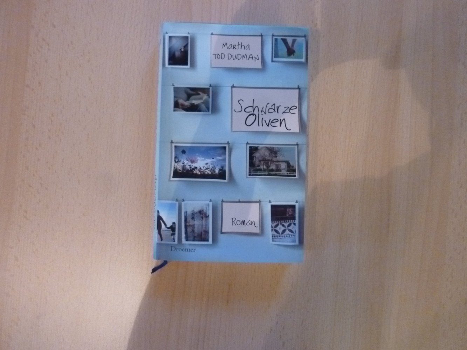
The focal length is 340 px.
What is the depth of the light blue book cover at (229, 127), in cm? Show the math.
Opposite edges: (232, 24), (226, 261)
Real size ≈ 22.0 cm
Apparent size = sqrt((232 - 226)^2 + (261 - 24)^2) = 237 px
Distance from the camera = focal length * real size / apparent size = 340 * 22.0 / 237 = 31.6 cm
